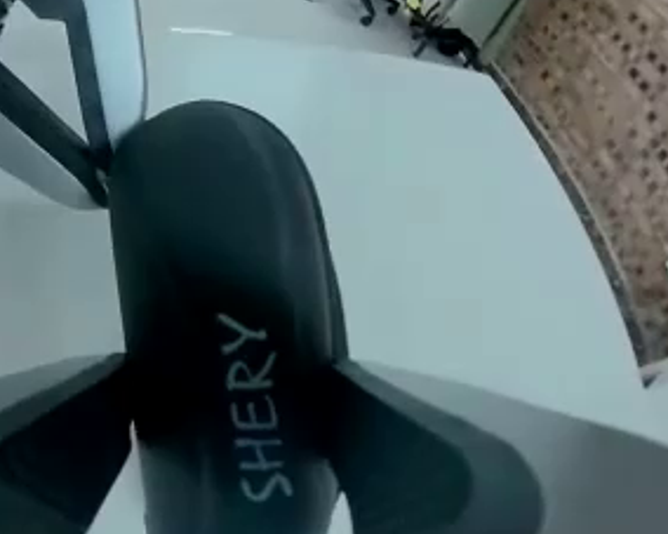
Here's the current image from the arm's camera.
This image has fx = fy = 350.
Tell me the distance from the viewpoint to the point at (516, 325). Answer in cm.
It's 25.6 cm away.

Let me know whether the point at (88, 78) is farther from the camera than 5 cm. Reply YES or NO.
YES

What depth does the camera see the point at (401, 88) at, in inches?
Depth: 12.2 in.

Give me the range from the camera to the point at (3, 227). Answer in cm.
I'd say 14.4 cm.

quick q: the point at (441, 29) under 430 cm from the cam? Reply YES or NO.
YES

